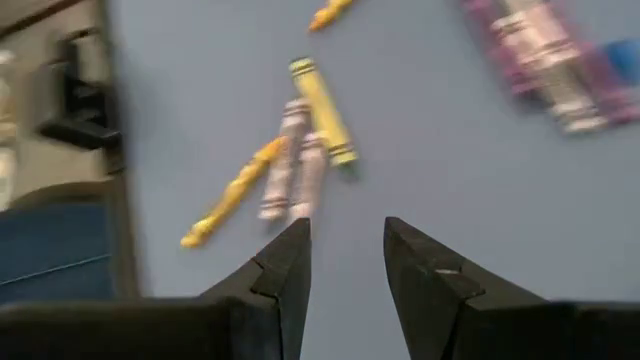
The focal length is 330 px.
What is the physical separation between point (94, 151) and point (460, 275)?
0.280 m

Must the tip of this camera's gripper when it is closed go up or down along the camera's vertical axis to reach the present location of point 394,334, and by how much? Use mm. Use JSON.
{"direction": "down", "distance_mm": 67}

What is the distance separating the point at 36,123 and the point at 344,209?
20.0 centimetres

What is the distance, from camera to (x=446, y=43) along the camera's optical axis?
0.667 feet

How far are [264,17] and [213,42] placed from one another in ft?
0.144

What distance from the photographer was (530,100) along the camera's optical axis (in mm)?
184

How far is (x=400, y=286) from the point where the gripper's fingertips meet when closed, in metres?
0.025

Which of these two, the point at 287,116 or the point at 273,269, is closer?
the point at 273,269

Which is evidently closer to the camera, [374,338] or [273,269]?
[273,269]

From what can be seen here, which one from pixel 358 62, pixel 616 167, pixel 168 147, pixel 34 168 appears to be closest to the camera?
pixel 616 167

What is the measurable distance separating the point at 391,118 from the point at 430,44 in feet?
0.178

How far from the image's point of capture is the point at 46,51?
0.294 meters

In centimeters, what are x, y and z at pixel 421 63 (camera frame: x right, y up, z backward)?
(6.5, 7.2, -20.5)

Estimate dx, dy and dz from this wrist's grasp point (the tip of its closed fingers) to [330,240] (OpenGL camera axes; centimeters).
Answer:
(-0.3, -1.9, -8.7)

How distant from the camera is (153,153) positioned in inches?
9.54

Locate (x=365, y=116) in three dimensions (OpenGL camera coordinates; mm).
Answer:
(30, 39, -207)

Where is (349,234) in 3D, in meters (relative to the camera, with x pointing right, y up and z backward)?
(0.019, -0.034, -0.195)

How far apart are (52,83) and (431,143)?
9.44 inches

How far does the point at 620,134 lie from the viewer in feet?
0.558

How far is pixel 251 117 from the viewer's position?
0.746 feet

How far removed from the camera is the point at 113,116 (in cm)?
24.0

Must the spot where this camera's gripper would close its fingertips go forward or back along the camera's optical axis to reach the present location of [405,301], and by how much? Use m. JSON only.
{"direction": "back", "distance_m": 0.021}

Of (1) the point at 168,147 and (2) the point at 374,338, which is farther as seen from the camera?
(1) the point at 168,147

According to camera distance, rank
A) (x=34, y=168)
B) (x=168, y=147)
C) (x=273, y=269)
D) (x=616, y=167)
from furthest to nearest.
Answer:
(x=34, y=168), (x=168, y=147), (x=616, y=167), (x=273, y=269)

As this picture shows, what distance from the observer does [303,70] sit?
0.714 ft

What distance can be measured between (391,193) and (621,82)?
5.37 inches

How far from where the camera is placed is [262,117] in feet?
0.739
